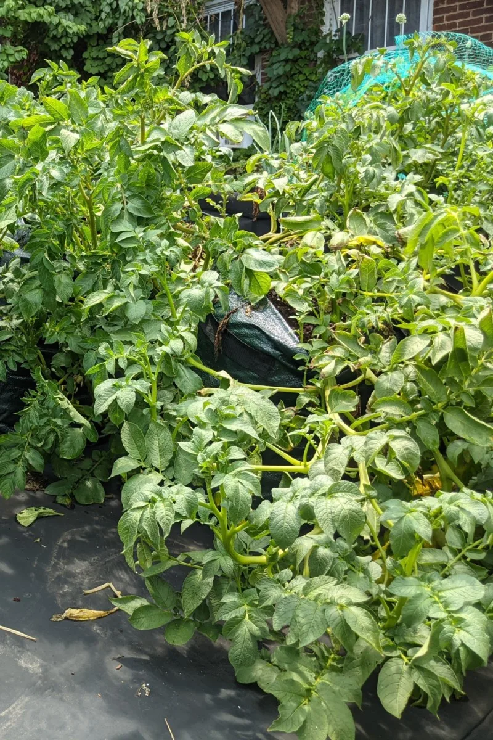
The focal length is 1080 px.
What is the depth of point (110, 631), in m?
1.713
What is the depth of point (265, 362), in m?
1.974
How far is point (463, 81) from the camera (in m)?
2.219
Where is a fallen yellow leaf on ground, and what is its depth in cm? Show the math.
Position in the image: (81, 615)
Opposite edges: (51, 617), (118, 610)
Apparent size = √((118 - 51)² + (617 - 610)²) = 67 px
Real size ≈ 10.8 cm
Depth = focal length × real size / apparent size = 1080 × 10.8 / 67 = 174.1 cm
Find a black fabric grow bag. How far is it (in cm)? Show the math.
Position in the image: (251, 345)
Opposite edges: (203, 322), (302, 371)
Apparent size = √((302 - 203)² + (371 - 322)²) = 110 px
Real size ≈ 20.4 cm
Depth = focal length × real size / apparent size = 1080 × 20.4 / 110 = 200.3 cm
